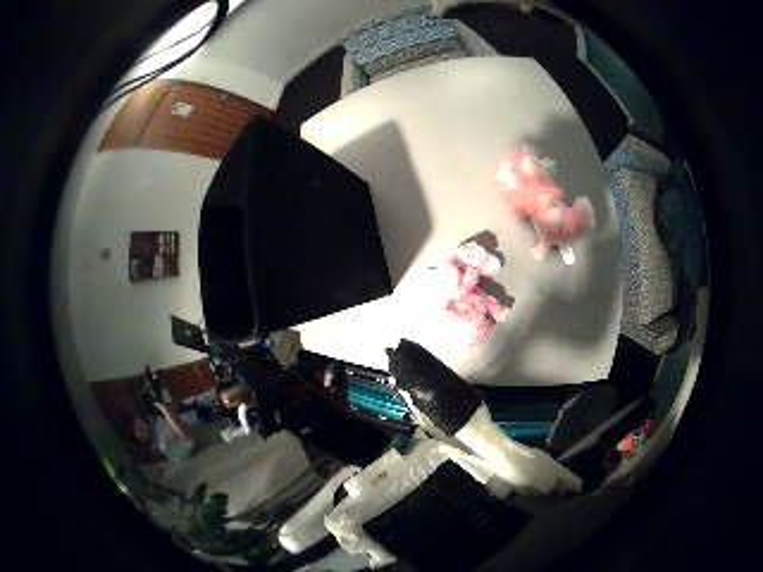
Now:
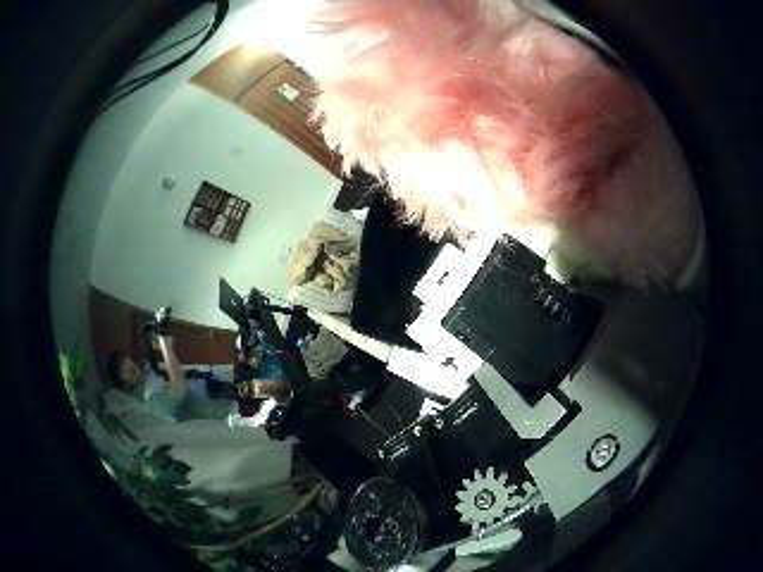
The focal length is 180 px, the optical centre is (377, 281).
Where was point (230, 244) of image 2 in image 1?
[175, 278]
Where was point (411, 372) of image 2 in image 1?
[317, 346]
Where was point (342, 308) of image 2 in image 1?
hidden
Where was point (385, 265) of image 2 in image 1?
[228, 263]
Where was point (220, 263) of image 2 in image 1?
[173, 300]
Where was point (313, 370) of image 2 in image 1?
[284, 362]
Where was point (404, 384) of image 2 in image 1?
hidden
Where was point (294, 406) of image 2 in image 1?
[263, 403]
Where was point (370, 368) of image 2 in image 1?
hidden
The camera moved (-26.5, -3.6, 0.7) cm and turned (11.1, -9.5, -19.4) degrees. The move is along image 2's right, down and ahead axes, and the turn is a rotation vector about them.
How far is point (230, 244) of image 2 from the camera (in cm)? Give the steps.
In image 1: (175, 278)
Lens distortion: too large to triangulate
Estimated depth ≈ 175.9 cm
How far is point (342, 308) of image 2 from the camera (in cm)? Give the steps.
In image 1: hidden, so can't triangulate
Estimated depth ≈ 116.2 cm
